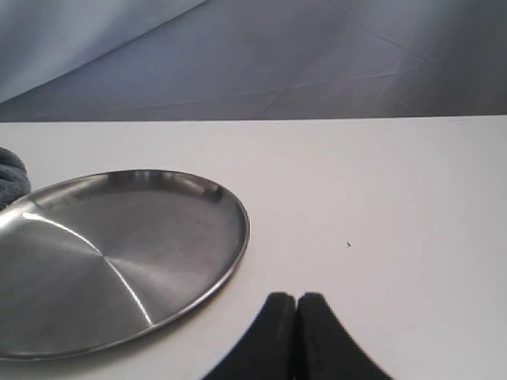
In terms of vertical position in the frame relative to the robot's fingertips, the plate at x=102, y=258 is further up.
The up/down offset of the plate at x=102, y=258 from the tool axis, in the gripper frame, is 102 mm down.
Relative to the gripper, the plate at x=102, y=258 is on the left.
